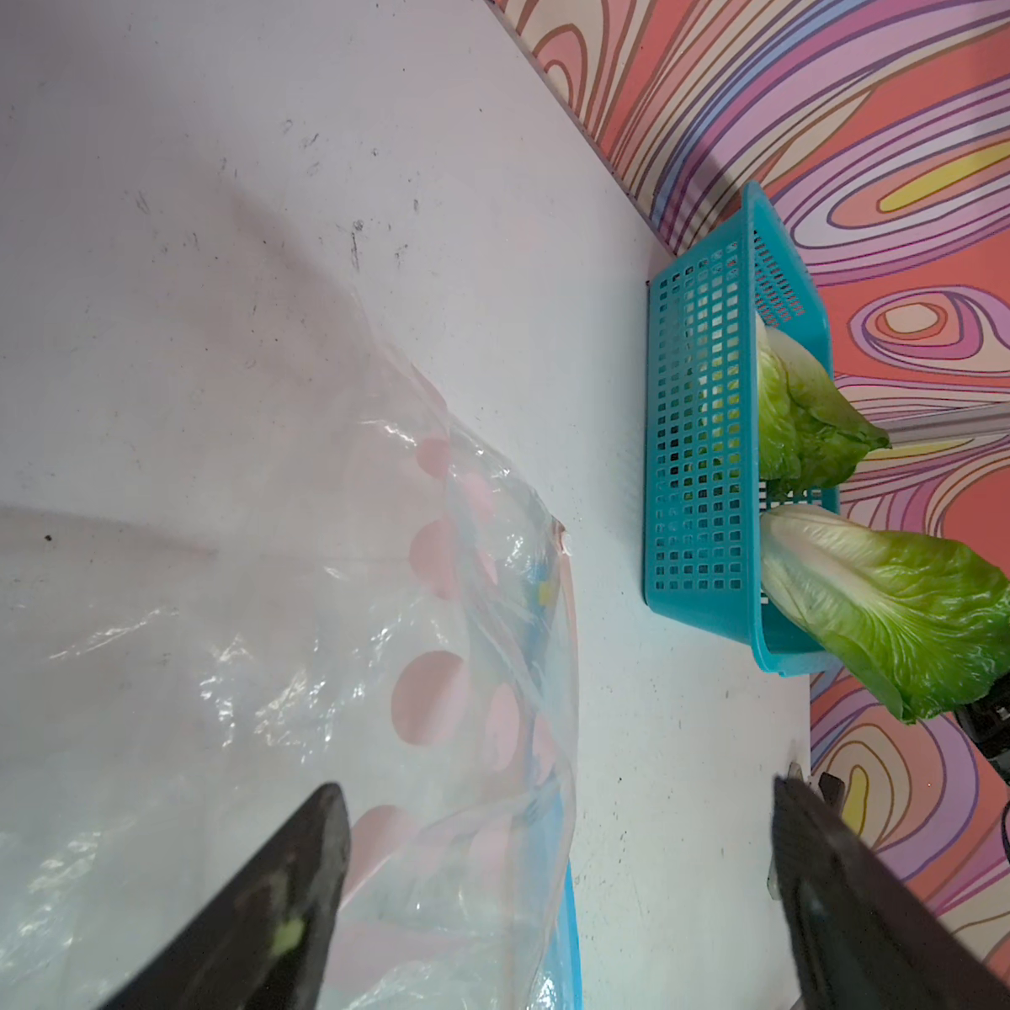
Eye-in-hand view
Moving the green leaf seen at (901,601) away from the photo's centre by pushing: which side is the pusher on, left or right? left
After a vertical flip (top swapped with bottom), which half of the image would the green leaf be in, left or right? right
